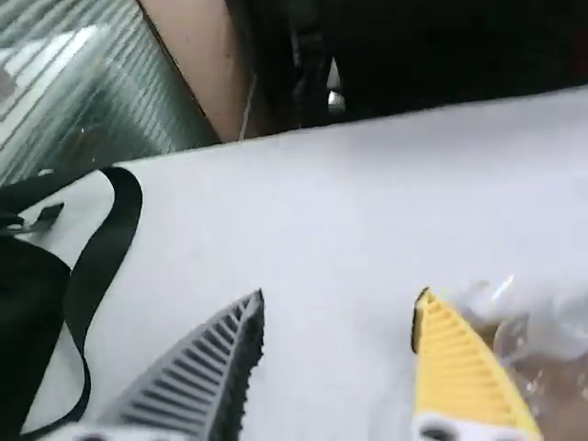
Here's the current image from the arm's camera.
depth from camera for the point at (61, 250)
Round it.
The depth is 0.44 m.
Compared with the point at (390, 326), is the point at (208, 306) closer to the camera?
no
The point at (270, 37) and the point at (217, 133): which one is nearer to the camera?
It looks like the point at (217, 133) is nearer.
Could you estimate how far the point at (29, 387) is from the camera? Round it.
Somewhere near 0.34 m.
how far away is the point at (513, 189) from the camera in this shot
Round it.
About 0.36 m.
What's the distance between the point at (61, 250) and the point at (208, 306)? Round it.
The distance is about 0.19 m.
